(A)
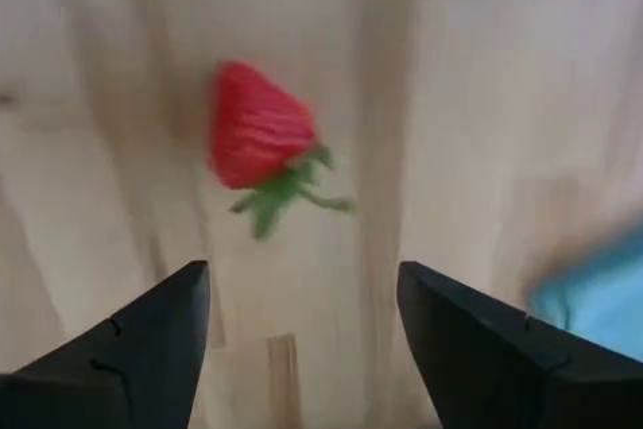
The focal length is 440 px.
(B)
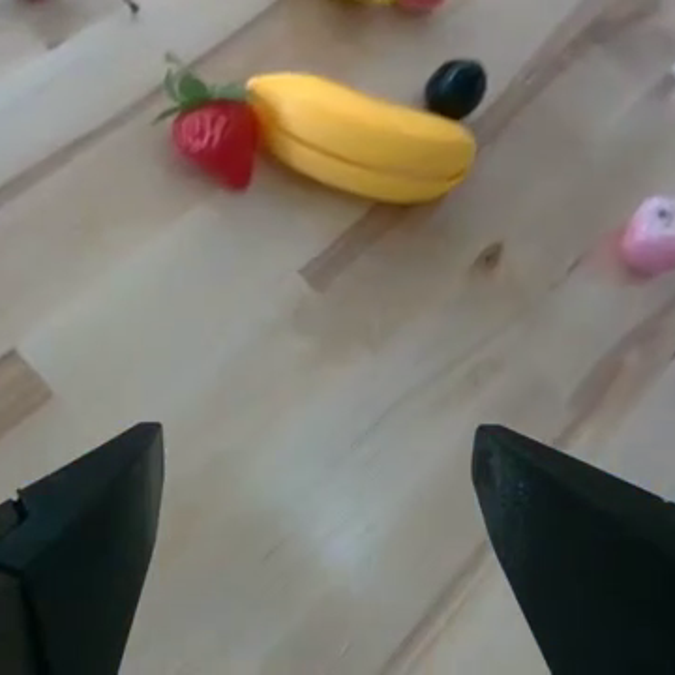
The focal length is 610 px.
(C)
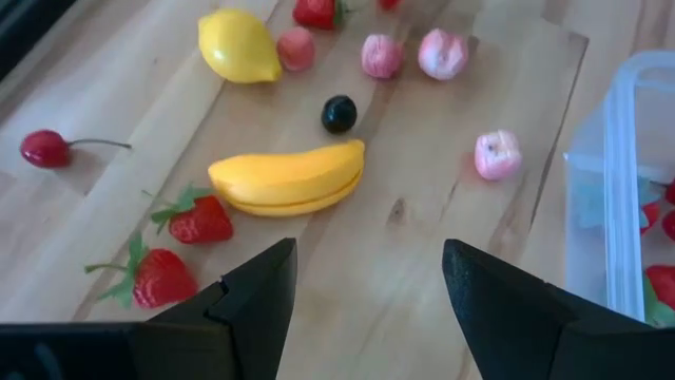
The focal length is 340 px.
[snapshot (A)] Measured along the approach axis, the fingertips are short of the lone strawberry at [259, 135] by 3 cm.
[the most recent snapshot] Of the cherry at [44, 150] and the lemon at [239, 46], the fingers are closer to the lemon.
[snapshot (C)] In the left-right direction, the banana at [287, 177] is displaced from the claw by 4 cm left.
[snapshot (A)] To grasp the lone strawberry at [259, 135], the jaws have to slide left.
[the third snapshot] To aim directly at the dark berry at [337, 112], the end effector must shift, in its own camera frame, up.
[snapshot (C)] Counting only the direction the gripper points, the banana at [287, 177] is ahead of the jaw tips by 9 cm.
